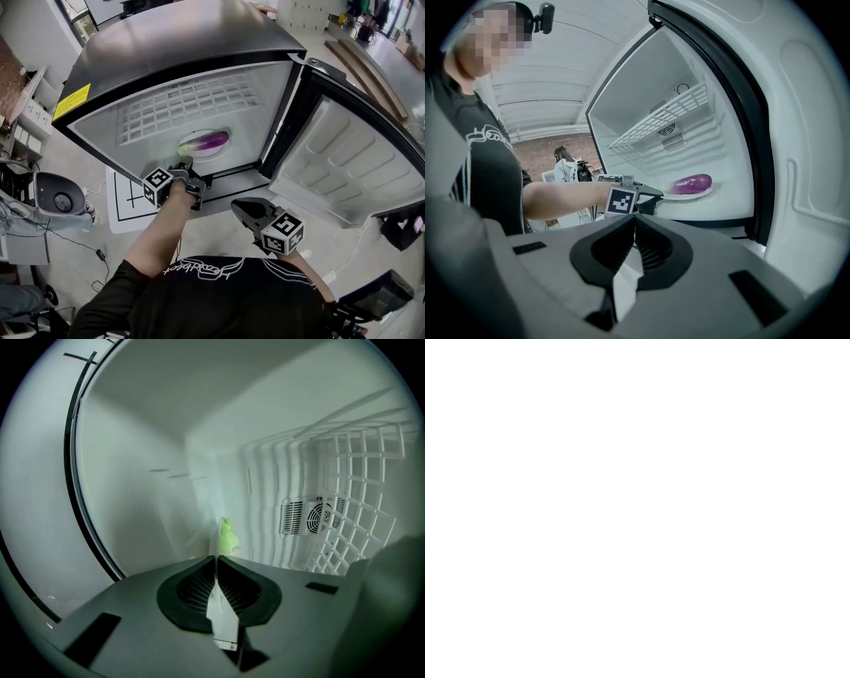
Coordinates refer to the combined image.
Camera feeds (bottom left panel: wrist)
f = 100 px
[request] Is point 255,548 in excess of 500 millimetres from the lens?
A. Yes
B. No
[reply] B.
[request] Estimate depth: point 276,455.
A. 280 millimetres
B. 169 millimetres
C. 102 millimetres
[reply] B.
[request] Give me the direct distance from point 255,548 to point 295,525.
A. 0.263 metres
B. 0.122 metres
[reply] B.
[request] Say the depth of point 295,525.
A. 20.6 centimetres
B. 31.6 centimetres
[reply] A.
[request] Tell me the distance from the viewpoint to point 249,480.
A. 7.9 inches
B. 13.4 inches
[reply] A.
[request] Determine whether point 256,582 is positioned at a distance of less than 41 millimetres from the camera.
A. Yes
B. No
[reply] B.
